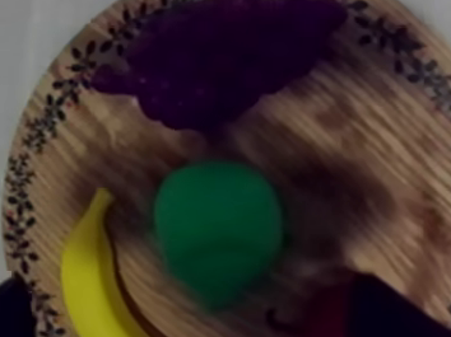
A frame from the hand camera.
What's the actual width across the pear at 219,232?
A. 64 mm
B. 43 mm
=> A
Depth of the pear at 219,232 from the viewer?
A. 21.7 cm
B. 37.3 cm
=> A
